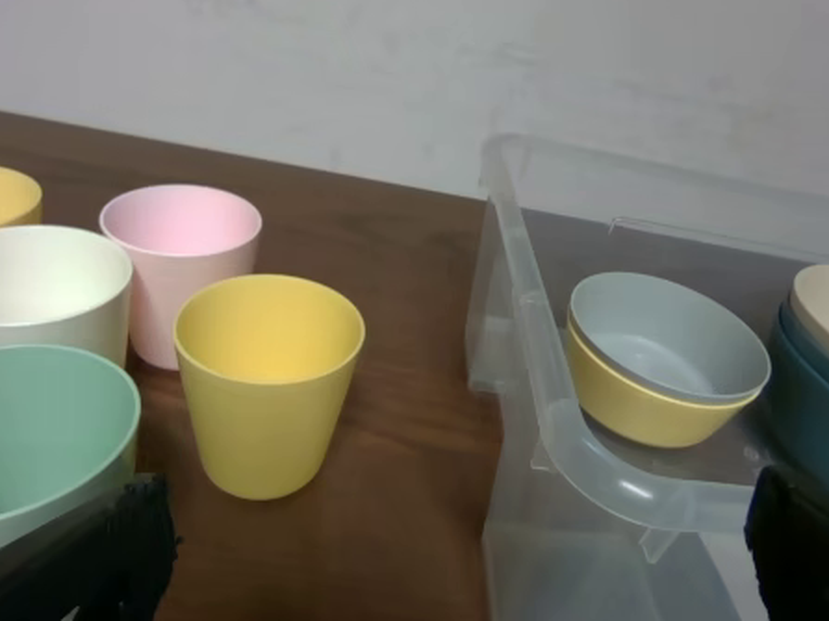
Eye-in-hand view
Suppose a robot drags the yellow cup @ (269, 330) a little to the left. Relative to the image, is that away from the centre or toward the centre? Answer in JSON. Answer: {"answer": "away from the centre"}
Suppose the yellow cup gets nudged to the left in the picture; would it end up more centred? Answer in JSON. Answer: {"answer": "no"}
